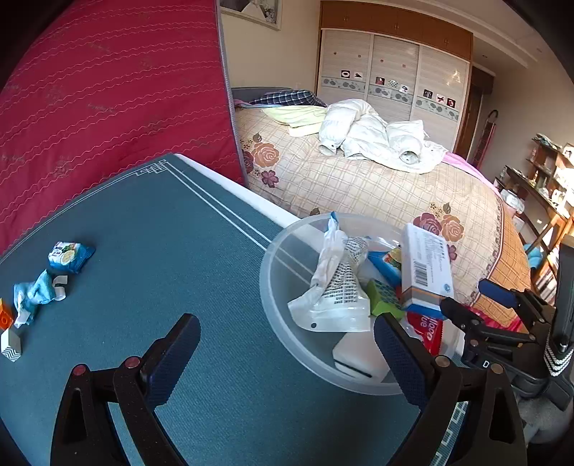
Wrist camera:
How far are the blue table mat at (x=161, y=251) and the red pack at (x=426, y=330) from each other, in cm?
31.6 cm.
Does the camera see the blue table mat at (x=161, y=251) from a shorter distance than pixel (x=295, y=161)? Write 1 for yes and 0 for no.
1
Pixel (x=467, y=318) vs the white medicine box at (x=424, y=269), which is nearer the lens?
Pixel (x=467, y=318).
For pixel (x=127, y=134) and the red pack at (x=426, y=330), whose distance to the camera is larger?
Pixel (x=127, y=134).
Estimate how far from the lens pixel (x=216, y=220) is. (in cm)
30.4 cm.
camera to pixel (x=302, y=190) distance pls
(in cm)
92.4 cm.
